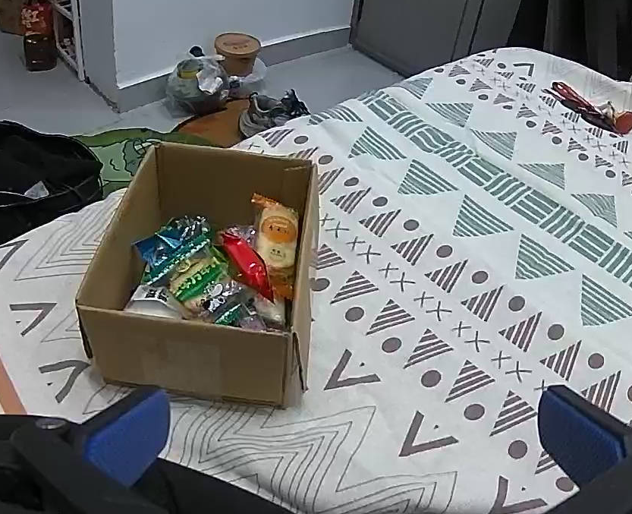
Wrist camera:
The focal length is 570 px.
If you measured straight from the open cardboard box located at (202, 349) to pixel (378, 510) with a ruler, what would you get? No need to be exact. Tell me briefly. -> Around 156mm, point to point.
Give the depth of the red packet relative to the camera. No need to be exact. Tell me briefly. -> Estimated at 427mm.
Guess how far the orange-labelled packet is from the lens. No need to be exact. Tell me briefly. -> Depth: 477mm.
